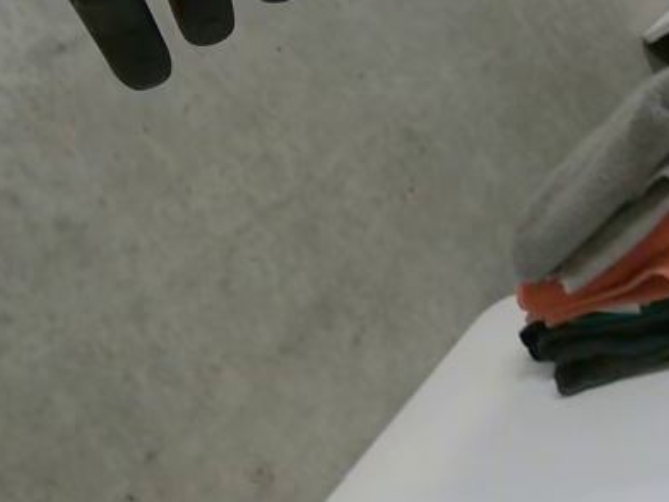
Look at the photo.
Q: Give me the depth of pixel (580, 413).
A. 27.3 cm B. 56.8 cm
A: B
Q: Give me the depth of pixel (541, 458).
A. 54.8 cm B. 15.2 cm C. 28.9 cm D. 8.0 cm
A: A
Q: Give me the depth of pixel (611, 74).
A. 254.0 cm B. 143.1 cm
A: B
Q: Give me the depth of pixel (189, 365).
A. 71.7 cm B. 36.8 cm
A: A
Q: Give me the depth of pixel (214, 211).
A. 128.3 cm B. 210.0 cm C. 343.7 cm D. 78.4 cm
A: D
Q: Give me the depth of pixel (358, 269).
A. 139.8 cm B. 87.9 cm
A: B
